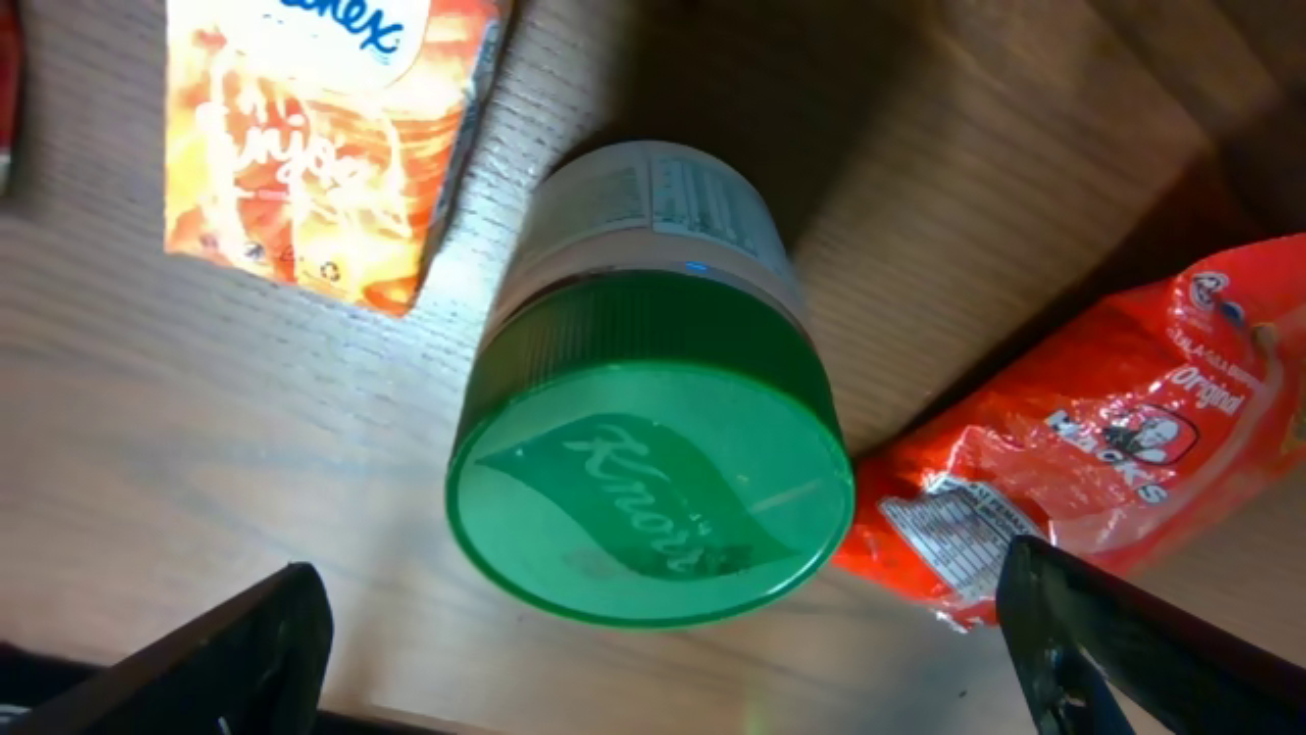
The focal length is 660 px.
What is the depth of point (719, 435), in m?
0.10
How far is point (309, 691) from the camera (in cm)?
9.4
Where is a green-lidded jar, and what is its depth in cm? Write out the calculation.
Pixel: (649, 497)
Edges: (452, 459), (805, 336)
Apparent size = √((805 - 452)² + (459 - 336)²) = 374 px
True size ≈ 5.9 cm
Depth = focal length × true size / apparent size = 660 × 5.9 / 374 = 10.4 cm
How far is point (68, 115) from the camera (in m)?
0.15
